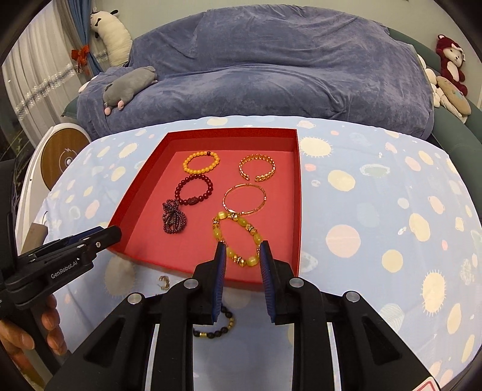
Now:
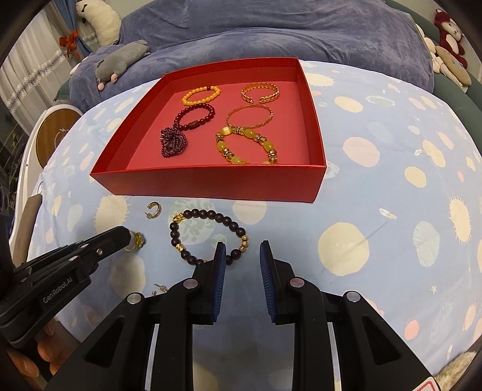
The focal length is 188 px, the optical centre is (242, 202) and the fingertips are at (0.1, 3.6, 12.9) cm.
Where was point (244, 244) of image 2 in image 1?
[231, 324]
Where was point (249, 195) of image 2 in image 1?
[237, 288]
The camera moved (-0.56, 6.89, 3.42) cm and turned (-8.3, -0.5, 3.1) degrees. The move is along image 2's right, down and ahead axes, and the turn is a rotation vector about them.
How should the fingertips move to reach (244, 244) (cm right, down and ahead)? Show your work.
Match in image 1: (231, 324)
Lens distortion: too large to triangulate
Estimated depth ≈ 14.6 cm
Right of the camera = (x − centre x) × depth ÷ focal length = (244 − 242) × 14.6 ÷ 188 = 0.2 cm
Down from the camera = (y − centre y) × depth ÷ focal length = (244 − 202) × 14.6 ÷ 188 = 3.3 cm
From the fingertips = (right, down, depth) − fingertips = (0.2, 3.3, 14.6) − (0.1, 3.6, 12.9) = (0.1, -0.3, 1.7) cm
Between the fingers? no
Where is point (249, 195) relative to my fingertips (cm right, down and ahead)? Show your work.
Match in image 1: (237, 288)
Lens distortion: too large to triangulate
Estimated depth ≈ 15.9 cm
Right of the camera = (x − centre x) × depth ÷ focal length = (249 − 242) × 15.9 ÷ 188 = 0.6 cm
Down from the camera = (y − centre y) × depth ÷ focal length = (195 − 202) × 15.9 ÷ 188 = -0.6 cm
From the fingertips = (right, down, depth) − fingertips = (0.6, -0.6, 15.9) − (0.1, 3.6, 12.9) = (0.5, -4.2, 3.0) cm
Between the fingers? no
